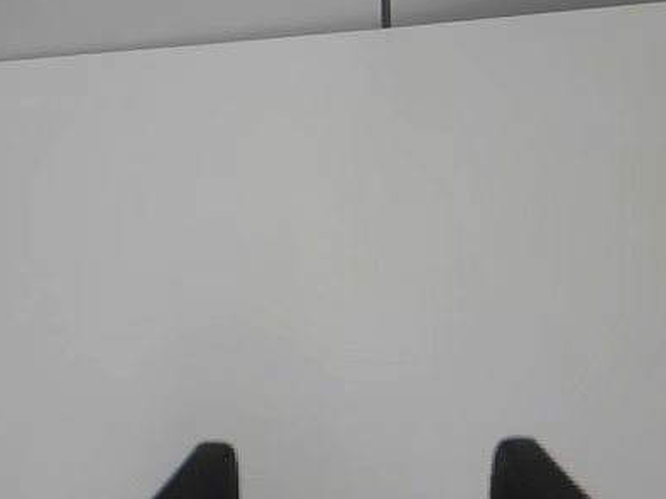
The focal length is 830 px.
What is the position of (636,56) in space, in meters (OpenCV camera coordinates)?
(0.235, -0.149, 0.647)

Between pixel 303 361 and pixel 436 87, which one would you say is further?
pixel 436 87

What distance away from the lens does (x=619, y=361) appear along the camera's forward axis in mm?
433

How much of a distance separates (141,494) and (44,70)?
0.419 m

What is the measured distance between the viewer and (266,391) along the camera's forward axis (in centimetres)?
43.2

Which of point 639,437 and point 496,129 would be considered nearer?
point 639,437

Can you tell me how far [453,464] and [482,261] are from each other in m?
0.140

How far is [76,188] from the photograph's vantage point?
568mm

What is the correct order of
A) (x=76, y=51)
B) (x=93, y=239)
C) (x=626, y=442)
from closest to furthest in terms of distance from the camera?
1. (x=626, y=442)
2. (x=93, y=239)
3. (x=76, y=51)

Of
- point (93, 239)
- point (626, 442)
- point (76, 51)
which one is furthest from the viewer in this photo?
point (76, 51)

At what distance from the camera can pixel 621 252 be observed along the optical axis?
48.9cm

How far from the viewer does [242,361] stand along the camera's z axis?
17.65 inches

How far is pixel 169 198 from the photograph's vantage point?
0.554 metres

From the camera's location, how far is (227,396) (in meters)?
0.431

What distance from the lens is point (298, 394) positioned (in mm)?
429

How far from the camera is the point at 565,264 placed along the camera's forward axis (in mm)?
485

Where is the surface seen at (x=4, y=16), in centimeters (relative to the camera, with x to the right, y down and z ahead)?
(-26.6, -18.9, 68.5)

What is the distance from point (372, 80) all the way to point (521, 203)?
181 millimetres

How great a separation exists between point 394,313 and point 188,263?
132mm

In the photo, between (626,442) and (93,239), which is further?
(93,239)

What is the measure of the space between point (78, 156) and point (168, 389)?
0.232 metres

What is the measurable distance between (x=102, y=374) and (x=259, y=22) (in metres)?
0.372

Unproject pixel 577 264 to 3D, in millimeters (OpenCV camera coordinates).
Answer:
(143, 9, 485)
